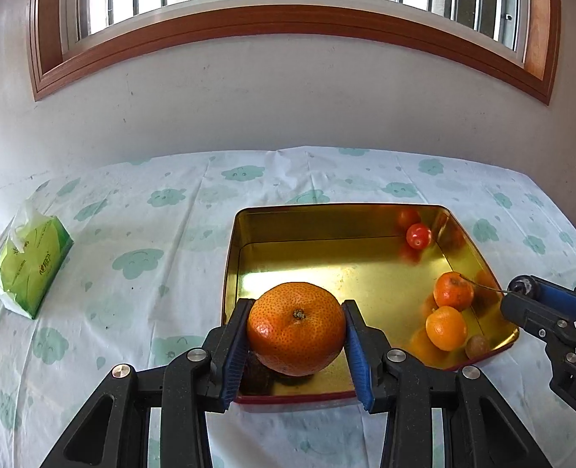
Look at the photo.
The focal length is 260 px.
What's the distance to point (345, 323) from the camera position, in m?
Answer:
0.100
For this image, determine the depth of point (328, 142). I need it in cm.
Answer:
57.7
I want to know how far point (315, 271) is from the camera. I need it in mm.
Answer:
258
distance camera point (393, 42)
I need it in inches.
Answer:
16.0
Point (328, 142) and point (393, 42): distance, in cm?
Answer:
28.6
